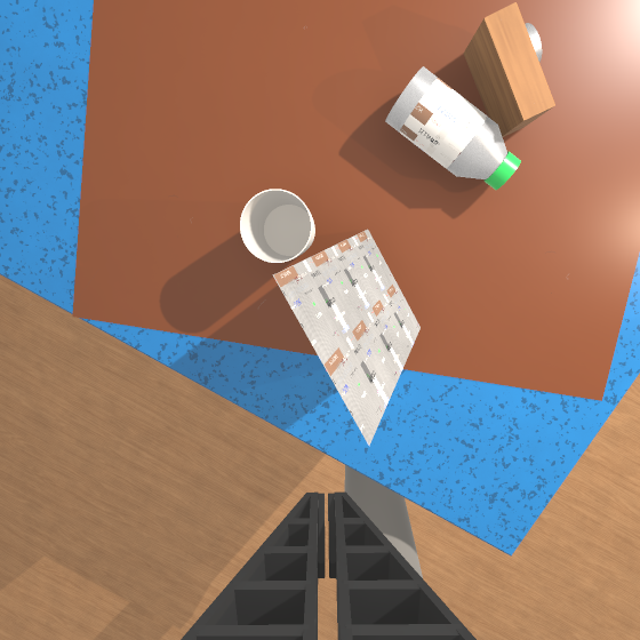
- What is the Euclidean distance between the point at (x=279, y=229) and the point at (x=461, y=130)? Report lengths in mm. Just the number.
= 177
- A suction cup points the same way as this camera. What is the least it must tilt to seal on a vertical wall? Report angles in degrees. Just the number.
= 81
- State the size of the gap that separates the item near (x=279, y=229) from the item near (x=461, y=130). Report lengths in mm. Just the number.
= 100
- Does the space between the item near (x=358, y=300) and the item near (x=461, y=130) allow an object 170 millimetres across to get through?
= no
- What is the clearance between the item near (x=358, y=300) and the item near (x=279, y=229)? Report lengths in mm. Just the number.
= 7
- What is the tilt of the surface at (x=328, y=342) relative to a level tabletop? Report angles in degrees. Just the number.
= 72
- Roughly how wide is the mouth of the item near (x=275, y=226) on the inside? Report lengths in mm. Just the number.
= 54
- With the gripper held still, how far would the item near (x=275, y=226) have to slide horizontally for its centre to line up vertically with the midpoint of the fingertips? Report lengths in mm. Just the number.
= 95
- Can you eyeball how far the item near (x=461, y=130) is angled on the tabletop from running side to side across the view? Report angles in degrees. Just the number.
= 37
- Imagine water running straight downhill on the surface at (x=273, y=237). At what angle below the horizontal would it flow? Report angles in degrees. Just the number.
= 1
